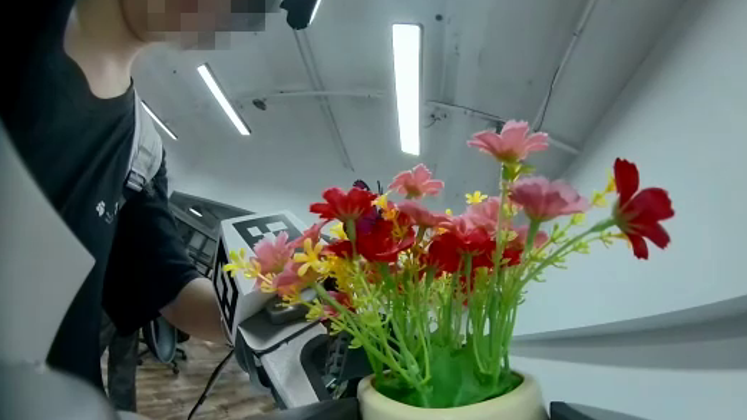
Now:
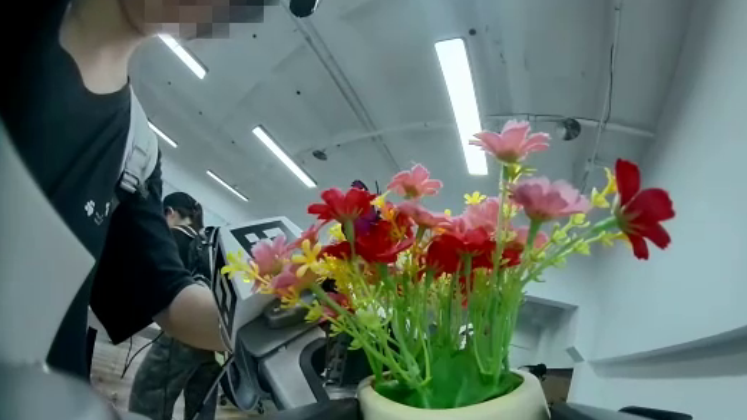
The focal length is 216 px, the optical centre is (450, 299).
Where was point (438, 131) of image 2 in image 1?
[379, 102]
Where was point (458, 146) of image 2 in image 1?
[394, 120]
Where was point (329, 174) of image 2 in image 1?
[265, 124]
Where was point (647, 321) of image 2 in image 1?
[531, 310]
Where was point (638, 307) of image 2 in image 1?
[528, 297]
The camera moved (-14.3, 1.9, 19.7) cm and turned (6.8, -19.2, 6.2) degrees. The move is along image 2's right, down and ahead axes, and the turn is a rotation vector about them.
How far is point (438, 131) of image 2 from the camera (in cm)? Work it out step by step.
In image 1: (379, 102)
Lens distortion: too large to triangulate
Depth by eye ≈ 212.0 cm
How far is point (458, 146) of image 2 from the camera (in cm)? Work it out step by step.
In image 1: (394, 120)
Lens distortion: too large to triangulate
Depth by eye ≈ 227.2 cm
